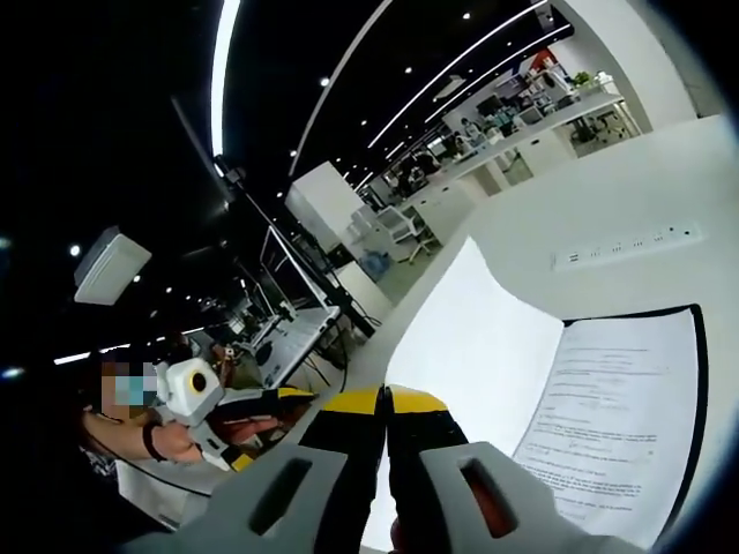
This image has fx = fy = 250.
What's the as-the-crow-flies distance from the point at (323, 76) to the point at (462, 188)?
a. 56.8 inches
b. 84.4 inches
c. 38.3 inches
b. 84.4 inches
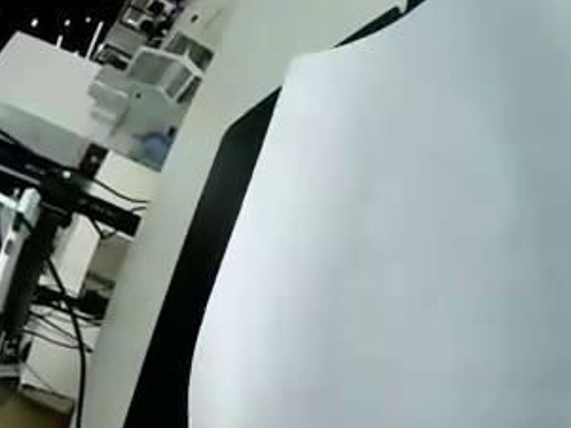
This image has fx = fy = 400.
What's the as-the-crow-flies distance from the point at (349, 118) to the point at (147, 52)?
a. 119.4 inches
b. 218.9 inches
a. 119.4 inches
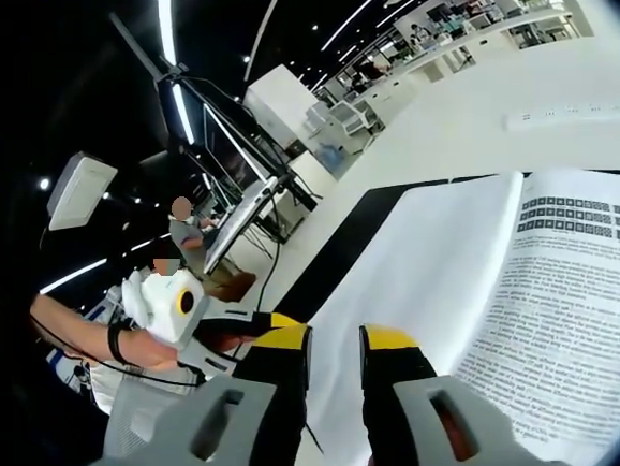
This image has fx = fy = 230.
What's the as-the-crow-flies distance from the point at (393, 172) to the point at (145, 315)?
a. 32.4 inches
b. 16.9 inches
b. 16.9 inches
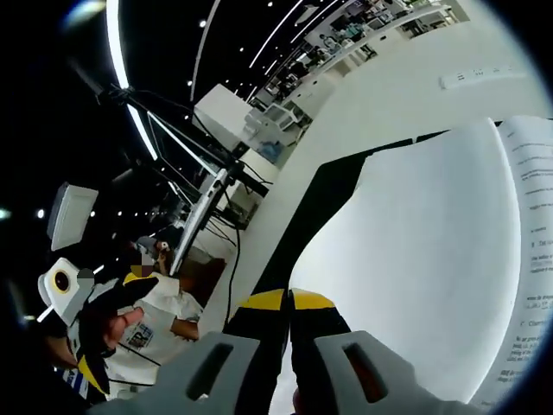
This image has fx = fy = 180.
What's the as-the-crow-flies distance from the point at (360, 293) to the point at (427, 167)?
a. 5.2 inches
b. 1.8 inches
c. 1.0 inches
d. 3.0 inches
a. 5.2 inches
